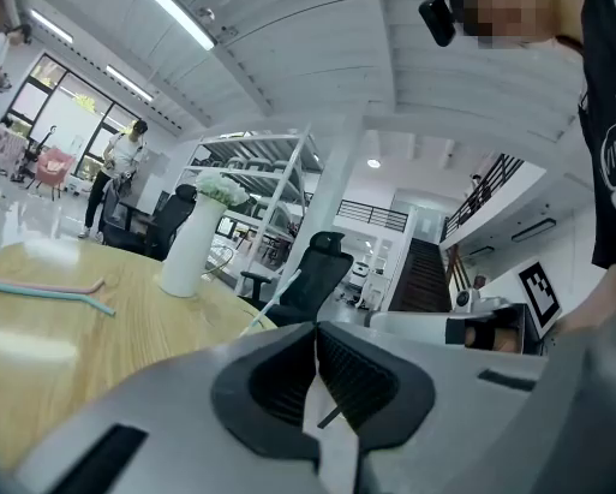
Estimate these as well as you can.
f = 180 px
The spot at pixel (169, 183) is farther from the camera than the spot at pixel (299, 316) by 11.1 ft.
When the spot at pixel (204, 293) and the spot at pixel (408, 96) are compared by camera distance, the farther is the spot at pixel (408, 96).
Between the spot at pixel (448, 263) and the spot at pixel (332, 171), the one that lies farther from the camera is the spot at pixel (448, 263).
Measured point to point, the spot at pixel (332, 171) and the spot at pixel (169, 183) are 16.5 ft apart.
